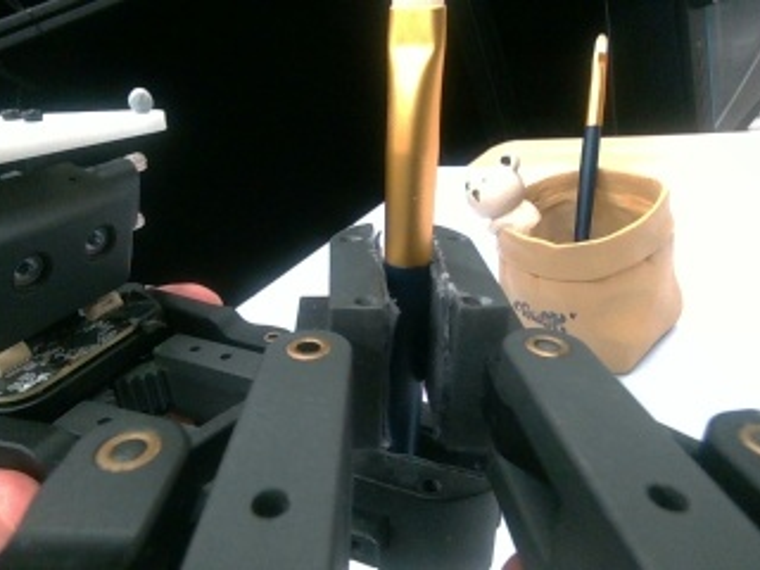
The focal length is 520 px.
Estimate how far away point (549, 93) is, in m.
1.242
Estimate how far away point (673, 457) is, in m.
0.052
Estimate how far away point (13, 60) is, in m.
0.788
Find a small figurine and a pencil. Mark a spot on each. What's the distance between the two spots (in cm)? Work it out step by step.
Small figurine: at (495, 188), depth: about 23.3 cm
Pencil: at (597, 89), depth: about 24.6 cm
Difference across the image: about 7.3 cm
Depth difference = 24.6 - 23.3 = 1.3 cm
Distance = sqrt(difference across the image^2 + depth difference^2) = sqrt(7.3^2 + 1.3^2) = 7.4 cm
